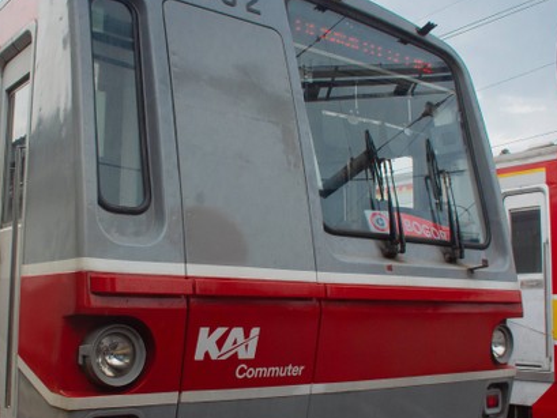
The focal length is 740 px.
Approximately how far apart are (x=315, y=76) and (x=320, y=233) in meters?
0.80

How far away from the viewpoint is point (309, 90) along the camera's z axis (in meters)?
3.38

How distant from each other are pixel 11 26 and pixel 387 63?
186 centimetres

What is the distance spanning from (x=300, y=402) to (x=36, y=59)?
1731 millimetres

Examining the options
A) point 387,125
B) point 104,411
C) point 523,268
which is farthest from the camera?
point 523,268

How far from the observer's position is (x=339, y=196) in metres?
3.30

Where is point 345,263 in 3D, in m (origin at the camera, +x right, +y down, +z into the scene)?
(0.28, 0.23, 3.10)

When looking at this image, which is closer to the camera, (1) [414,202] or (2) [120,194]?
(2) [120,194]

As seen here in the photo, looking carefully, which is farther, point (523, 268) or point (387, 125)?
point (523, 268)

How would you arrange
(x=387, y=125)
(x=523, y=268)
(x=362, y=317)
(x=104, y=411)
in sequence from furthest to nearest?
(x=523, y=268)
(x=387, y=125)
(x=362, y=317)
(x=104, y=411)

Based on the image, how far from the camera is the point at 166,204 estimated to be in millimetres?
2632

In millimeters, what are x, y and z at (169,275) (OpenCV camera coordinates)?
(-380, 233, 2546)

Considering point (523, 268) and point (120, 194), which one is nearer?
point (120, 194)

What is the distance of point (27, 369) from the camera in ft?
8.59

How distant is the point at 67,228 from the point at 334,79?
62.9 inches

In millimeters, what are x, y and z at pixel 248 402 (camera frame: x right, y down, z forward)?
(-114, 735, 2800)

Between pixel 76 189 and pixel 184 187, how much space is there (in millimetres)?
416

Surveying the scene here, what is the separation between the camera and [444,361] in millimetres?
3534

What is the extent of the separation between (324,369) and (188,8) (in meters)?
1.57

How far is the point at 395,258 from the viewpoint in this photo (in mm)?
3354

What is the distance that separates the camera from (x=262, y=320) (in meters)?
2.79

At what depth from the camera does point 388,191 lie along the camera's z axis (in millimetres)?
3463

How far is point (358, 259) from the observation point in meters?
3.19
